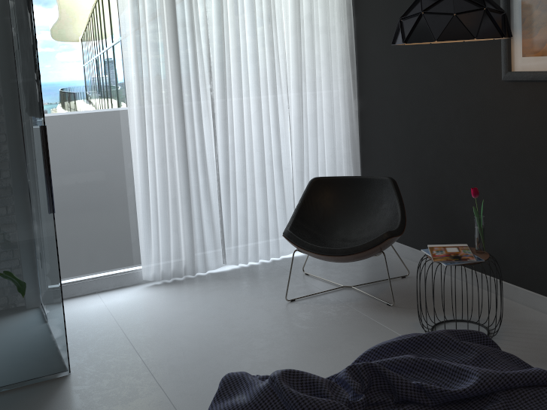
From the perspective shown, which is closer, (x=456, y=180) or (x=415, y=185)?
(x=456, y=180)

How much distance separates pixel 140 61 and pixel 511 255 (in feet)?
8.82

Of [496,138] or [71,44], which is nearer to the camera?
[496,138]

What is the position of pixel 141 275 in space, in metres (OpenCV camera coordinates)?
(-0.94, 0.50, 4.83)

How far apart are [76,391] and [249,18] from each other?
2799 millimetres

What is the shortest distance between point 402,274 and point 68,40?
2777mm

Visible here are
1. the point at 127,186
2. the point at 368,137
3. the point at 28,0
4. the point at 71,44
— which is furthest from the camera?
the point at 368,137

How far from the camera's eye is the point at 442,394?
1.85 metres

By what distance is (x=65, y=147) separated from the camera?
451 centimetres

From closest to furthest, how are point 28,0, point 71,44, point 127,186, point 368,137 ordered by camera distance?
point 28,0 < point 71,44 < point 127,186 < point 368,137

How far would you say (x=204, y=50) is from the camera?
4683 mm

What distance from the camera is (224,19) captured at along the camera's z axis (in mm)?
4708

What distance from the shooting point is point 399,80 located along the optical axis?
4734 millimetres

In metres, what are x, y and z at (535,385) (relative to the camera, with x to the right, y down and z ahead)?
(0.75, 0.51, 1.92)

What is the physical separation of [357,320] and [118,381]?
137 cm

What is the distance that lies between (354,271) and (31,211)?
235 cm

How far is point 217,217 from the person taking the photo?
494 cm

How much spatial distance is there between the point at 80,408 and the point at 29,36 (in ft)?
5.73

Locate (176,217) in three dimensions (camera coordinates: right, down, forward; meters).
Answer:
(-0.69, 0.09, 4.79)

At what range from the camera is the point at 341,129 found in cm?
529

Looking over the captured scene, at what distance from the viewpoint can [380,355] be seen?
6.94 ft

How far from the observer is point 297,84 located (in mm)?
5011

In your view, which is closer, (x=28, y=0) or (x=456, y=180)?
(x=28, y=0)
